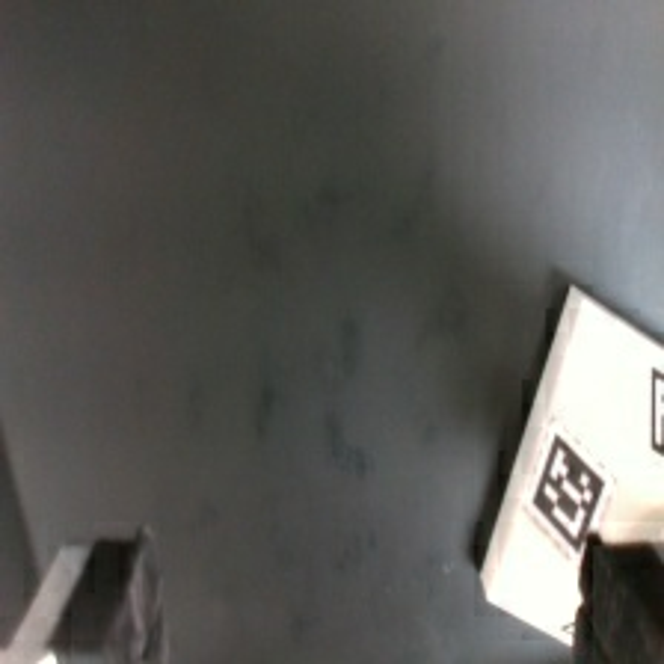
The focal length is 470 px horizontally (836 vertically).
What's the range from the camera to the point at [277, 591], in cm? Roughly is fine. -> 22
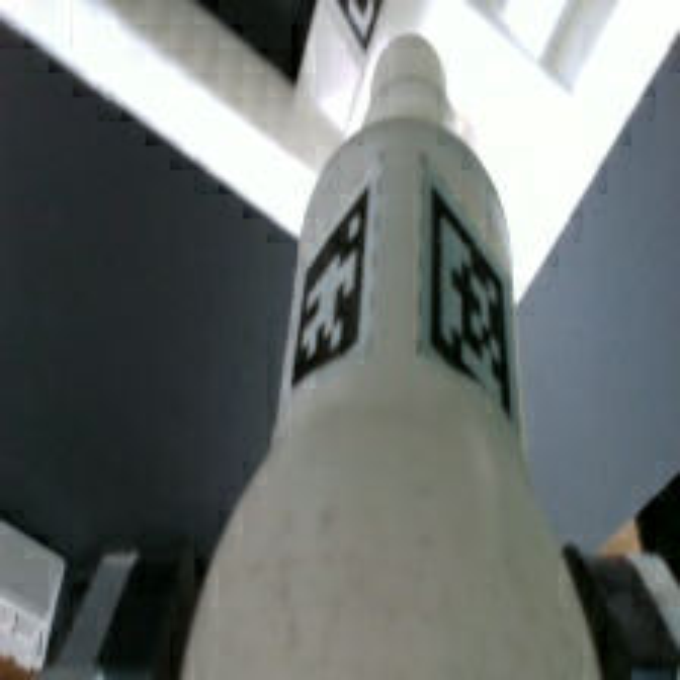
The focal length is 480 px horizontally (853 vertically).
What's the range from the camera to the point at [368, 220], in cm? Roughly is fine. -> 9
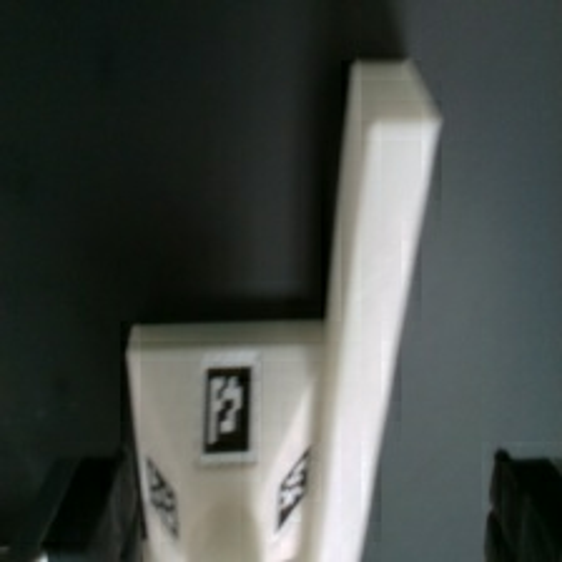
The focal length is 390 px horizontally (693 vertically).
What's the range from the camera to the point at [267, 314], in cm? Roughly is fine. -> 18
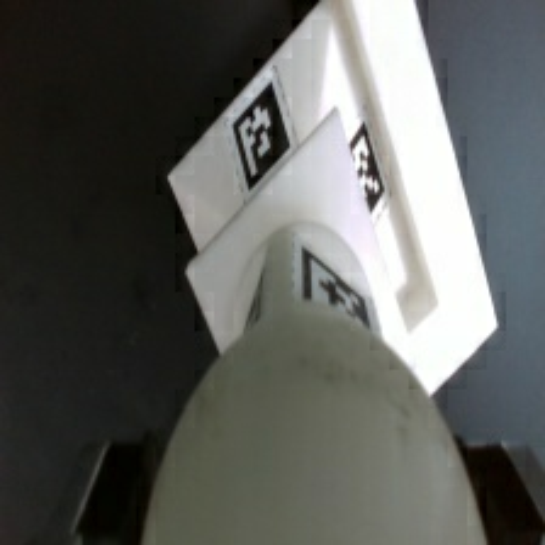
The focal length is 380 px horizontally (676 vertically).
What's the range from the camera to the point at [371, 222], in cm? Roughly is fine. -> 13
